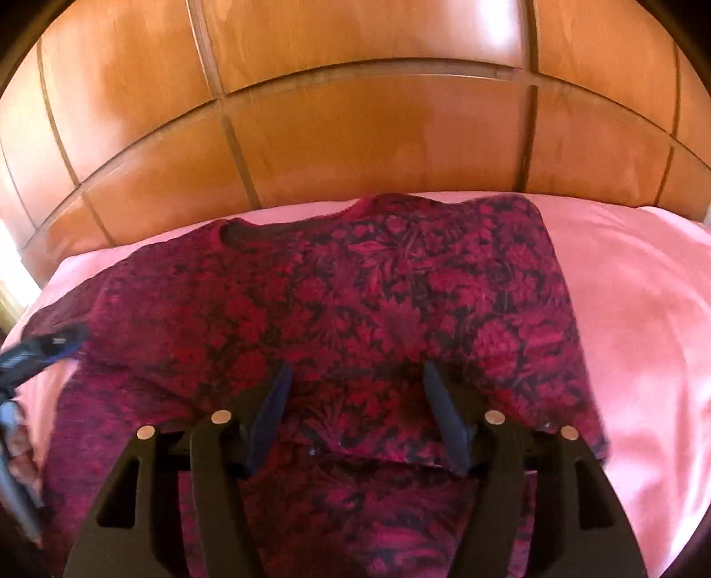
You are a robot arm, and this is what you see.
depth to pixel <267, 152>: 12.4in.
pixel <178, 162> range from camera: 12.2in.
pixel <325, 182> vs pixel <272, 343> closest: Pixel <272, 343>.
lens-to-pixel <317, 176> distance: 13.5in.
farther object (pixel <321, 158> | pixel <506, 315>): Pixel <321, 158>.
